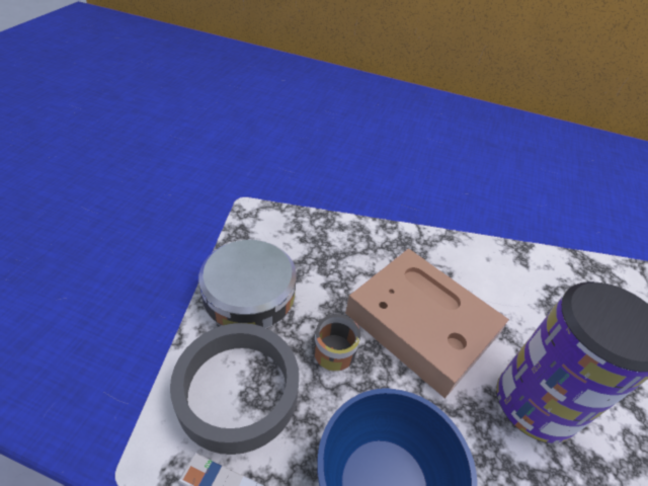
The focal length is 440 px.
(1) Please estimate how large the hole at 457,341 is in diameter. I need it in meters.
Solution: roughly 0.016 m
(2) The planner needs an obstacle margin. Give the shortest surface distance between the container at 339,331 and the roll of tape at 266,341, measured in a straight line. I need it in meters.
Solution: roughly 0.020 m
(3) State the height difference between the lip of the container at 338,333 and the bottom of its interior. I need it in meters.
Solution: roughly 0.027 m
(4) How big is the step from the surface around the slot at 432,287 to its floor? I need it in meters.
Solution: roughly 0.006 m
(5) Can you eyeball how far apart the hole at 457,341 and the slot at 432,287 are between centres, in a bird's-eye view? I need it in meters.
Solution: roughly 0.056 m
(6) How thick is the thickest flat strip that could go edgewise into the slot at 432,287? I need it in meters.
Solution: roughly 0.021 m
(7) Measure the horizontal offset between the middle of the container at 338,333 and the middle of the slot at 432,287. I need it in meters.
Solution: roughly 0.102 m
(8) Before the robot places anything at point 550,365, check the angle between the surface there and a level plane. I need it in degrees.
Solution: roughly 90 degrees
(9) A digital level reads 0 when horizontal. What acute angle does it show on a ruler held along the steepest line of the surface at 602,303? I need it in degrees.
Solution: roughly 0 degrees
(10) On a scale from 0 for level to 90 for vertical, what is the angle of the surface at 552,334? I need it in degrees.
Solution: roughly 90 degrees
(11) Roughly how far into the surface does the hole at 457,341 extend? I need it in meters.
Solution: roughly 0.008 m
